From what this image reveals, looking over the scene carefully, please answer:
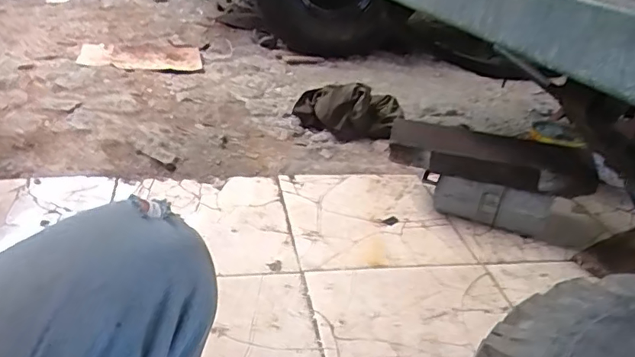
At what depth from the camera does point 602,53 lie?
25.90 inches

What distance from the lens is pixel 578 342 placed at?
0.65m

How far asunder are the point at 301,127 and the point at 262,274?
74.5cm

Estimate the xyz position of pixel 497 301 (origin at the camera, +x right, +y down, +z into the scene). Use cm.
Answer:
(36.0, 24.7, 103.3)

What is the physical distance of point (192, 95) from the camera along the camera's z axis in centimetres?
180.0

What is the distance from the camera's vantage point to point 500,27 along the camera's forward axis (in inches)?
34.05

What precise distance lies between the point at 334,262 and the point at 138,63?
1.39 metres

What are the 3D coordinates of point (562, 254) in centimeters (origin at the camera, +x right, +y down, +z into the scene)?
(55.9, 17.3, 117.9)

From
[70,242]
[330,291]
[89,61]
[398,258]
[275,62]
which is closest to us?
[70,242]

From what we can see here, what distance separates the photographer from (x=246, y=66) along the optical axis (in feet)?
7.23

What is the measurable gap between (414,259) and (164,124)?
873 mm

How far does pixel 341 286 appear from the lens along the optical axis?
3.298 feet

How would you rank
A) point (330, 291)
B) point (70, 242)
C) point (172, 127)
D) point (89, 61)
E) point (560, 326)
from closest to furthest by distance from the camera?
point (70, 242)
point (560, 326)
point (330, 291)
point (172, 127)
point (89, 61)

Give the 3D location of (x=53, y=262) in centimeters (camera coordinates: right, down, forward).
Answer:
(-15.9, 5.0, 31.2)

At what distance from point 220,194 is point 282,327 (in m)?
0.47

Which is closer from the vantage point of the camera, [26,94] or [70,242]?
[70,242]

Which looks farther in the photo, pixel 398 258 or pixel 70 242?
pixel 398 258

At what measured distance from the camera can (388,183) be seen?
140.6cm

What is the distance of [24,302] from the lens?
300mm

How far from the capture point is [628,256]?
1245 mm

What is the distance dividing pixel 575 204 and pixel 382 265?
0.64m

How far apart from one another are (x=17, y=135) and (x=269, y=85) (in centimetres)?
87.9
